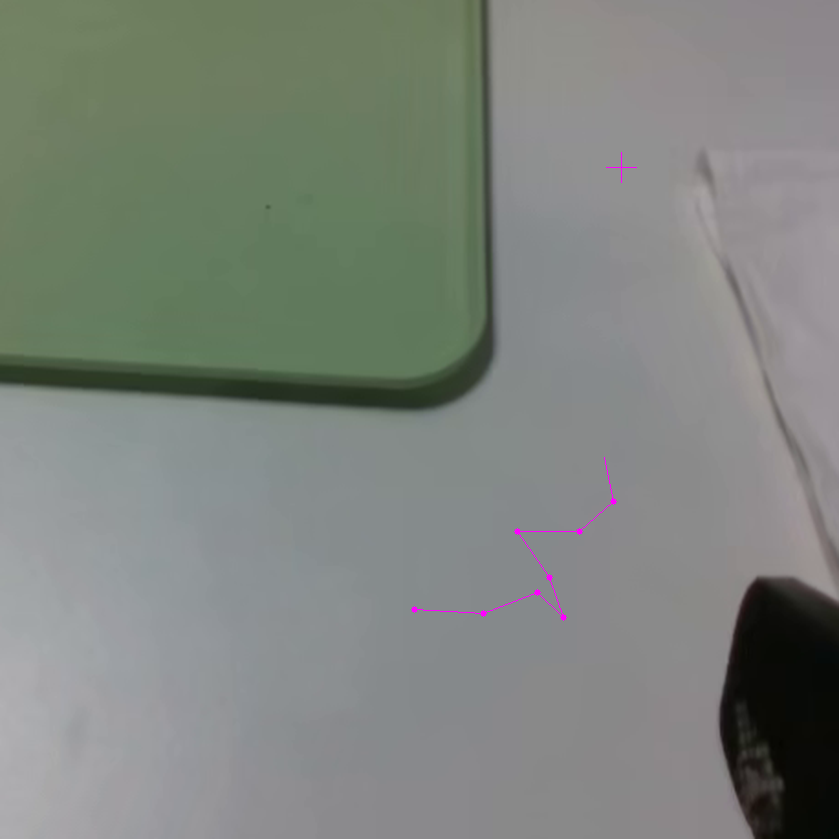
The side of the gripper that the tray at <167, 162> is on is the left.
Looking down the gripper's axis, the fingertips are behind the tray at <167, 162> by 31.0 centimetres.
